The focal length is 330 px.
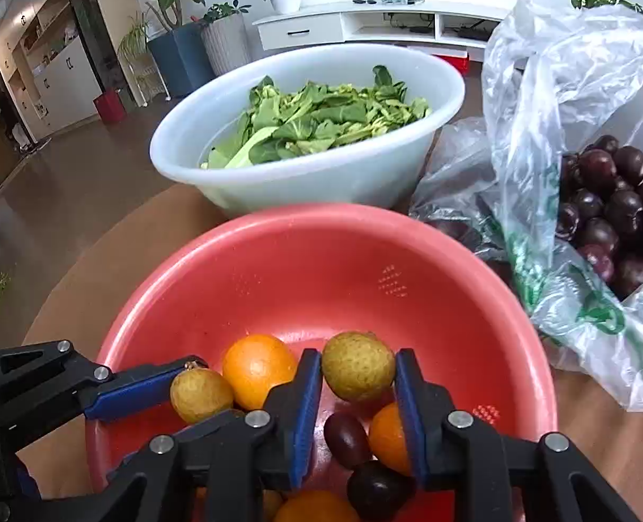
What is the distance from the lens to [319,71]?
0.295 meters

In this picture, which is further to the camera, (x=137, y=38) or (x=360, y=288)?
(x=137, y=38)

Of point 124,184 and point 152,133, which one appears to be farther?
point 152,133

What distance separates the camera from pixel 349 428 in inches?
5.13

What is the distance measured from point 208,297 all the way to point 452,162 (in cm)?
15.4

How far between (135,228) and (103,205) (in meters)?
1.422

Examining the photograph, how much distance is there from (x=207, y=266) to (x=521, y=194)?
0.157m

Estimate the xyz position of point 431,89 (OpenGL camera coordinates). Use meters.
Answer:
(0.083, 0.136, -0.220)

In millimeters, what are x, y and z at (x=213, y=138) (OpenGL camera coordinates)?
(-101, 112, -273)

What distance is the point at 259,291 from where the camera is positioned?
17.5 cm

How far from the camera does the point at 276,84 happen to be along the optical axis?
298mm

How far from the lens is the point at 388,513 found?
4.07 inches

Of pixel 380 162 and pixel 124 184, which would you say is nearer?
pixel 380 162

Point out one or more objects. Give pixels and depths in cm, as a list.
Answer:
- plastic bag (595,84): 10.9 cm
- white basin (303,185): 16.3 cm
- red basin (303,275): 17.1 cm

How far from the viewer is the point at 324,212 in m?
0.159

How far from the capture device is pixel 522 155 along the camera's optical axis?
12.6 cm

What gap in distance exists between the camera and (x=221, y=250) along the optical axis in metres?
0.161

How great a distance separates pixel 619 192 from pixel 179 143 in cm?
31.2
